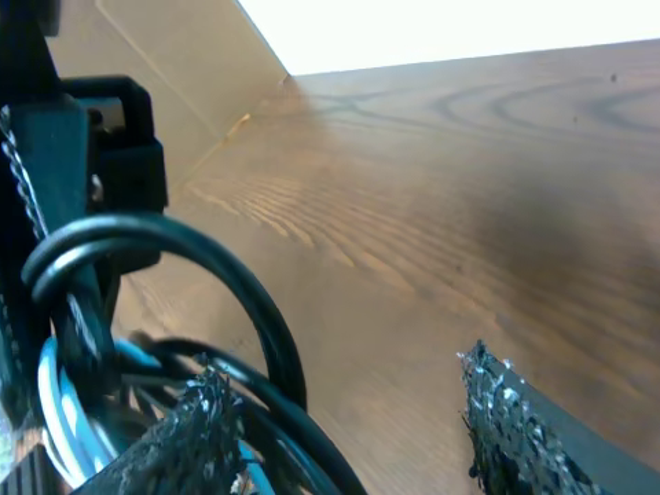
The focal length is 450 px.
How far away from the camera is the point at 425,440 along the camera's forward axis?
1.001ft

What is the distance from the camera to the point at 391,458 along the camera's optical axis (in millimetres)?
310

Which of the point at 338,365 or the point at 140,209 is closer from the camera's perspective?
the point at 140,209

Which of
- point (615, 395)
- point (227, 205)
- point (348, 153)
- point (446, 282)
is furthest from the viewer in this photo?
point (227, 205)

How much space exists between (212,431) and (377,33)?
2.366 feet

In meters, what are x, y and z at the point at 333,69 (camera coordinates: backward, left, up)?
(-0.860, -0.008, 0.344)

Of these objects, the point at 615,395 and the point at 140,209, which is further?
the point at 615,395

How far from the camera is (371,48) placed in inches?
28.98

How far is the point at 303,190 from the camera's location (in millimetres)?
622

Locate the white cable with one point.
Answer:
(58, 413)

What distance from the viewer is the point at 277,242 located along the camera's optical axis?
1.876ft

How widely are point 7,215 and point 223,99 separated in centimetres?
87.2

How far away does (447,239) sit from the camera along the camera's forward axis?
16.18 inches

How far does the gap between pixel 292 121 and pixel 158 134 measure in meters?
0.271

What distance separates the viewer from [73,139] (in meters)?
0.122

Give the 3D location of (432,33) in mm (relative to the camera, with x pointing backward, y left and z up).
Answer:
(-621, -145, 301)

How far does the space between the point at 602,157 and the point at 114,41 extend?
2.595 feet

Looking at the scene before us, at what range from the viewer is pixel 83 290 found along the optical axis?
0.313 ft
